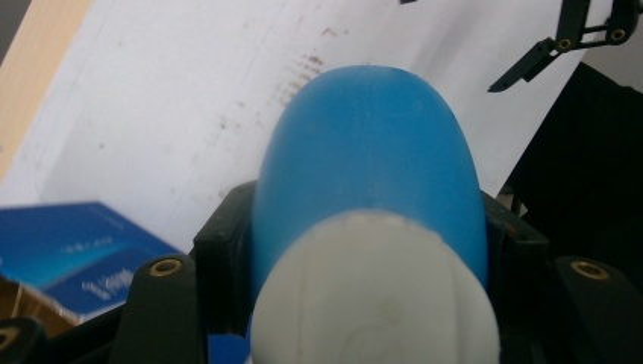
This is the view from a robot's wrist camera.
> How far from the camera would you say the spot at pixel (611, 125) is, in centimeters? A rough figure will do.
The spot at pixel (611, 125) is at a depth of 40 centimeters.
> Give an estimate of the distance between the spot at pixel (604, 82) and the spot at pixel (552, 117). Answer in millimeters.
A string stretched from the spot at pixel (604, 82) to the spot at pixel (552, 117) would measure 79 millimeters.
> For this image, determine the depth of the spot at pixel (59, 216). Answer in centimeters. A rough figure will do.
The spot at pixel (59, 216) is at a depth of 31 centimeters.
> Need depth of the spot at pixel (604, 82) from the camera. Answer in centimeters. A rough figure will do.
The camera is separated from the spot at pixel (604, 82) by 43 centimeters.
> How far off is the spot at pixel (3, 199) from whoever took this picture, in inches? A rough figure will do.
The depth of the spot at pixel (3, 199) is 16 inches.
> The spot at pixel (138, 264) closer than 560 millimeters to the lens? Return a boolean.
True
